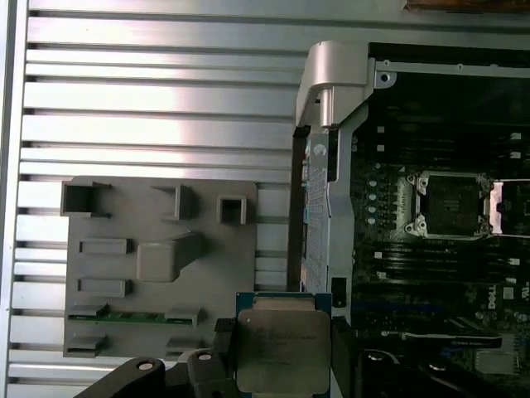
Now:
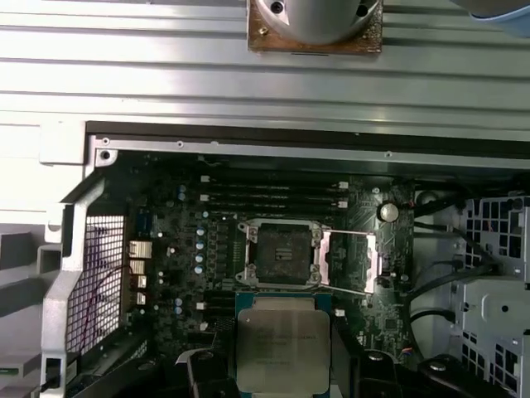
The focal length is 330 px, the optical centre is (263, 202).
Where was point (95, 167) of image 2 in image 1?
[374, 89]
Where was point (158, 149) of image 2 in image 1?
[438, 72]
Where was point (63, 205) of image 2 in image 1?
[328, 130]
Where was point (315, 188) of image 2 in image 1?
[481, 141]
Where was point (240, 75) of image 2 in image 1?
[396, 33]
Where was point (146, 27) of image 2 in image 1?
out of view
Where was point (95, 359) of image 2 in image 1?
hidden
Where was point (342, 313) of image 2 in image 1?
[517, 261]
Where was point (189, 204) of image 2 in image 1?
[358, 156]
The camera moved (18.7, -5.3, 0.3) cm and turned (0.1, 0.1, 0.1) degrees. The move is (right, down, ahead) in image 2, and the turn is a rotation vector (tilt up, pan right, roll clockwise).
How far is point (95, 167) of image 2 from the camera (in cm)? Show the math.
Same point in image 1: (374, 89)
Lens distortion: small
With the camera's turn undone = (374, 89) rotated by (-0.1, -0.1, -0.1) degrees = (373, 90)
Parallax in x = 373 - 95 = 278 px
Pixels from centre = 373 - 263 = 110 px
Depth = (focal length × move right - pixels from centre × move ahead) / parallax = (330 × 18.7 - 110 × 0.3) / 278 = (6171 - 33) / 278 = 6138 / 278 = 22.1 cm
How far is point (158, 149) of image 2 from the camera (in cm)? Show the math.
Same point in image 1: (438, 72)
Lens distortion: small
With the camera's turn undone = (438, 72) rotated by (-0.1, -0.1, -0.1) degrees = (437, 72)
Parallax in x = 437 - 158 = 279 px
Pixels from centre = 437 - 263 = 174 px
Depth = (focal length × move right - pixels from centre × move ahead) / parallax = (330 × 18.7 - 174 × 0.3) / 279 = (6171 - 52.2) / 279 = 6118.8 / 279 = 21.9 cm
